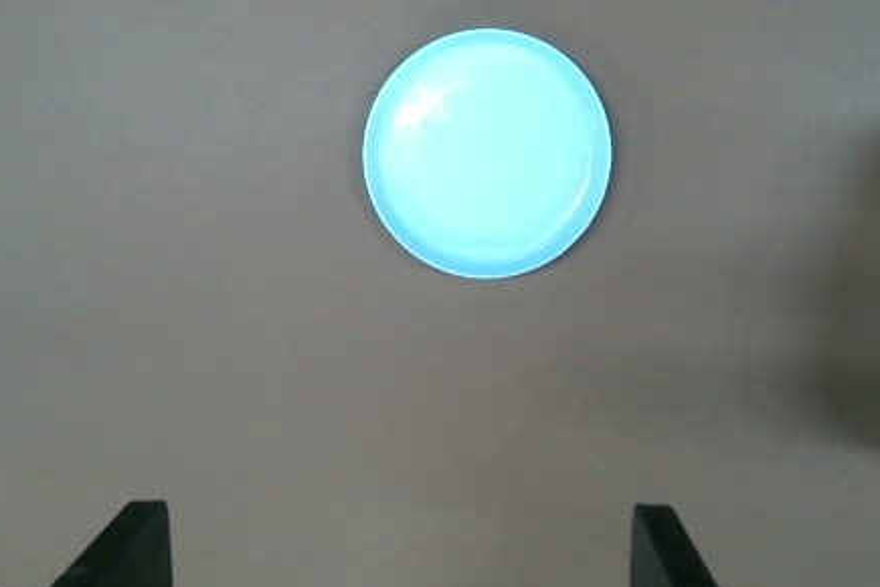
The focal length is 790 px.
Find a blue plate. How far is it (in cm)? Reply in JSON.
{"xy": [486, 150], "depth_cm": 59.8}
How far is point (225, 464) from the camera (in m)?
0.651
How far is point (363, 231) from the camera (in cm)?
61.9
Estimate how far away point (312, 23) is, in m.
0.604
